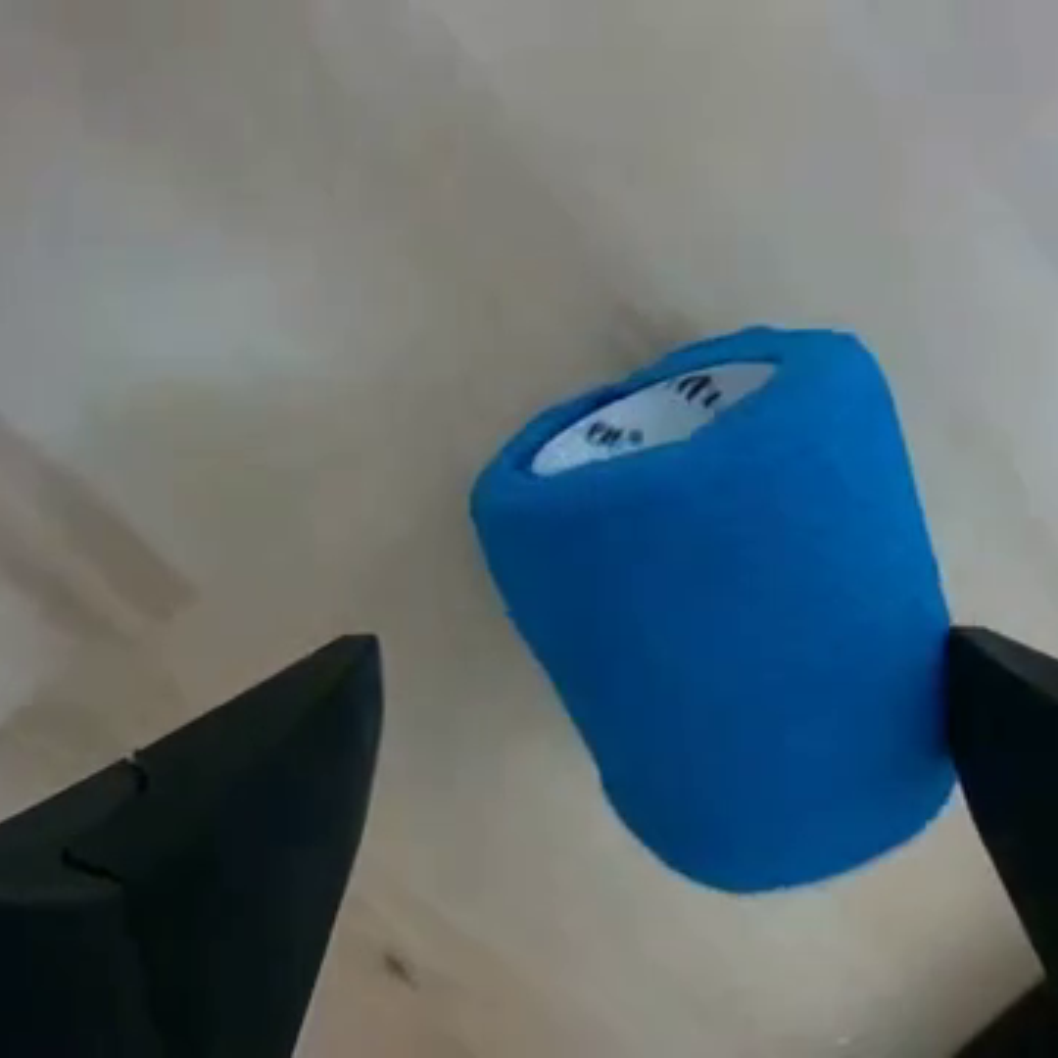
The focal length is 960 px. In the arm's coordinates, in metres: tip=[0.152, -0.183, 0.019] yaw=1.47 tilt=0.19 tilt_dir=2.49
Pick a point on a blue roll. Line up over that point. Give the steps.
Blue roll: at (697, 515)
Where the gripper would land: (684, 687)
Offset right in the image ≈ -0.001 m
Offset up in the image ≈ 0.022 m
Image right, in the arm's axes = (cos(yaw), sin(yaw)) = (cos(1.47), sin(1.47)) = (0.101, 0.995)
Image up, in the arm's axes = (-sin(yaw), cos(yaw)) = (-0.995, 0.101)
Move = offset right × image right + offset up × image up = -0.001 × (0.101, 0.995) + 0.022 × (-0.995, 0.101) = (-0.022, 0.001) m
Target = tip + move = (0.152, -0.183) + (-0.022, 0.001) = (0.130, -0.182) m
Length of the move = √((-0.022)² + 0.001²) = 0.022 m
Already lined up (within 0.02 m)? 0.022 ≥ 0.02, so no
